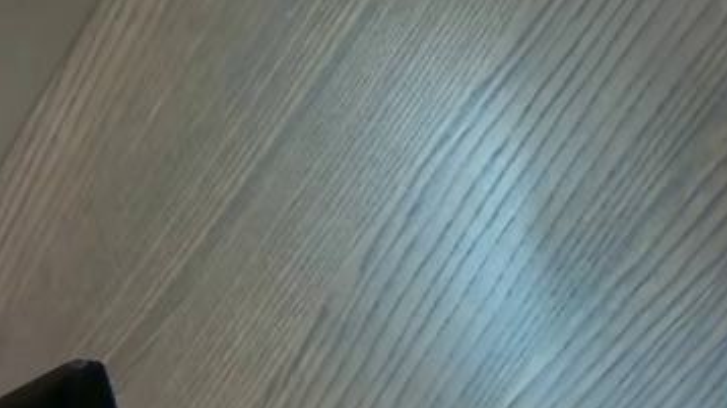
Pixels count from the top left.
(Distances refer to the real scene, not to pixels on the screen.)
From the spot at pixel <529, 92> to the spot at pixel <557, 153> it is 0.04 meters.
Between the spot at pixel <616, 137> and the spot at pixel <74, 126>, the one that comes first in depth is the spot at pixel <616, 137>.
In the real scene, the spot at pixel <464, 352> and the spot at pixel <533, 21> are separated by 0.20 meters, point to point.
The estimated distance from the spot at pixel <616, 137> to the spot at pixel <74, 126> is 0.36 meters.
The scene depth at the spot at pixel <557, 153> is 0.36 meters.
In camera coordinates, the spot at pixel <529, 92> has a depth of 0.37 meters.
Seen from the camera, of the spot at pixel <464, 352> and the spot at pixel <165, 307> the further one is the spot at pixel <165, 307>.
